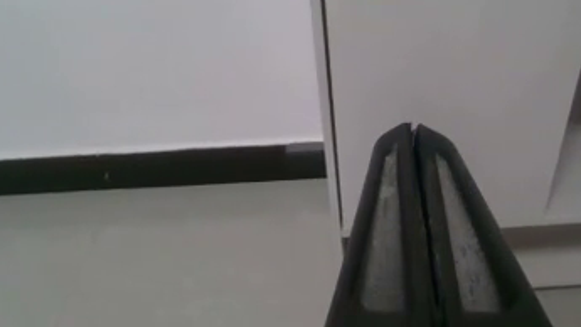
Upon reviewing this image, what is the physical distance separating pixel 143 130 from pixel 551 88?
2.164ft

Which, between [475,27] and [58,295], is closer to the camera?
[475,27]

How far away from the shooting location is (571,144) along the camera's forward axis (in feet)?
2.56

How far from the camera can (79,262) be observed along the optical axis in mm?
913

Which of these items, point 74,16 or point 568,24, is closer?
point 568,24

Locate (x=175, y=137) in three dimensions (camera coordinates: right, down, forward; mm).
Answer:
(-191, -44, 967)

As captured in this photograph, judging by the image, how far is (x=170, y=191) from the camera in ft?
3.29

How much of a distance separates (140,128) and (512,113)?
0.62 metres

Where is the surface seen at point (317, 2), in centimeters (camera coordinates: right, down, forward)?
(2.5, -14.8, 50.6)

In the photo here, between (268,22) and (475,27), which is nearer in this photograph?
(475,27)

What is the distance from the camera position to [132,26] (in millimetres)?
855

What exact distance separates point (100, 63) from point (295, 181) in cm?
36.5

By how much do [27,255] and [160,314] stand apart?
266mm

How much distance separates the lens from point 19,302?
871mm

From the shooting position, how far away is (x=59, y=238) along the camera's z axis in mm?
952

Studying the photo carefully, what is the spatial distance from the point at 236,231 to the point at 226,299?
127 mm

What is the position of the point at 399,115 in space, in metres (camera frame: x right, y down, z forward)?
(0.119, -0.052, 0.588)

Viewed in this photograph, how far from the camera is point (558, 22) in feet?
1.70

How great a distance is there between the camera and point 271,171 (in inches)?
38.77

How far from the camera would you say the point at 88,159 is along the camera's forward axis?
38.84 inches

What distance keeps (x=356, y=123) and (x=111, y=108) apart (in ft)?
1.64
